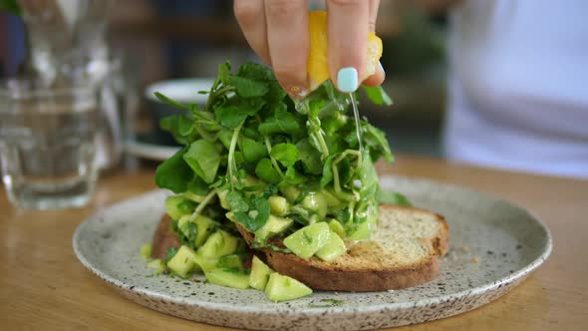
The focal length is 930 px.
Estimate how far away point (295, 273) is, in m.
0.477
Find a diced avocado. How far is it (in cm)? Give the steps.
Pixel: (285, 288)
Edge pixels: (265, 286), (311, 291)
Apparent size = √((311 - 265)² + (291 - 286)²) = 46 px
Real size ≈ 2.3 cm
Distance from the camera = focal length × real size / apparent size = 930 × 2.3 / 46 = 46.5 cm
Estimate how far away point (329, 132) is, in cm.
50.8
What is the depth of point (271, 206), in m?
0.487
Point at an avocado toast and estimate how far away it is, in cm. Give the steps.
Pixel: (287, 194)
Edge pixels: (161, 125), (441, 254)
Apparent size = √((441 - 161)² + (254 - 125)²) = 308 px
Real size ≈ 16.6 cm
Distance from the camera = focal length × real size / apparent size = 930 × 16.6 / 308 = 50.1 cm
